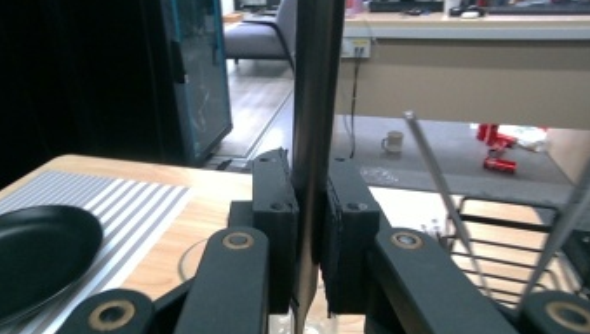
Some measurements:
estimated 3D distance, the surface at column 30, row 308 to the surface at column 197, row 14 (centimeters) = 165
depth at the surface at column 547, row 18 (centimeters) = 150
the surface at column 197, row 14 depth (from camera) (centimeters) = 174
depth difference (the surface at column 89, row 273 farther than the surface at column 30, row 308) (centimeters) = 8
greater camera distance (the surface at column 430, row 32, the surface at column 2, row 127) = surface at column 430, row 32
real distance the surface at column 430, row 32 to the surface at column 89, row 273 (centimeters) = 146
